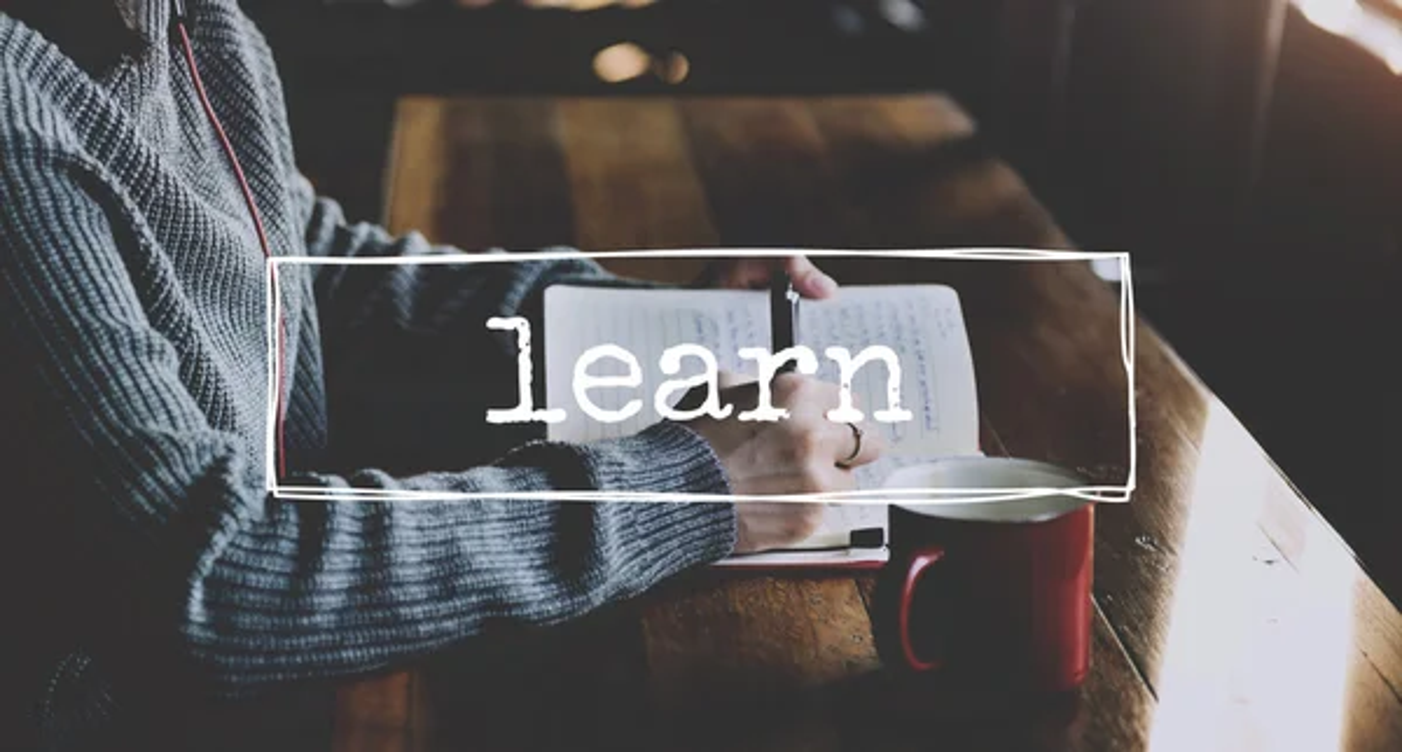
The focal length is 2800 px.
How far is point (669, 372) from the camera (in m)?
1.634
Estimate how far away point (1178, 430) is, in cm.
167.4
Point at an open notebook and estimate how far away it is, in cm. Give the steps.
Location: (746, 328)
Edges: (545, 337), (975, 407)
Apparent span = √((975 − 545)² + (407 − 337)²) = 436 px
Physical span ≈ 26.0 cm
Distance from the camera = focal length × physical span ÷ apparent span = 2800 × 26.0 ÷ 436 = 167.0 cm
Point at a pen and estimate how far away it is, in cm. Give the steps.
Location: (783, 316)
Edges: (781, 269), (786, 372)
Apparent span = √((786 − 781)² + (372 − 269)²) = 103 px
Physical span ≈ 6.0 cm
Distance from the camera = focal length × physical span ÷ apparent span = 2800 × 6.0 ÷ 103 = 163.1 cm
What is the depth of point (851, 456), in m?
1.573
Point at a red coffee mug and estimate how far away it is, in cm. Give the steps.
Location: (989, 578)
Edges: (963, 458), (1012, 687)
Apparent span = √((1012 − 963)² + (687 − 458)²) = 234 px
Physical span ≈ 11.3 cm
Distance from the camera = focal length × physical span ÷ apparent span = 2800 × 11.3 ÷ 234 = 135.2 cm
